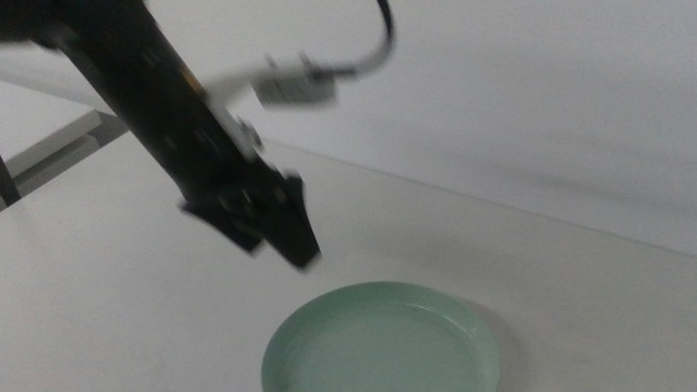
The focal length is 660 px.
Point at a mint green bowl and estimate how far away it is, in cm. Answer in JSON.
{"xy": [379, 373], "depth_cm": 54.2}
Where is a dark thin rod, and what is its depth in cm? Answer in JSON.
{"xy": [3, 176], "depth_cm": 79.3}
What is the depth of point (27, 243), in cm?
74.2
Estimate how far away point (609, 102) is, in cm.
58.6
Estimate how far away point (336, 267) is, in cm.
65.1
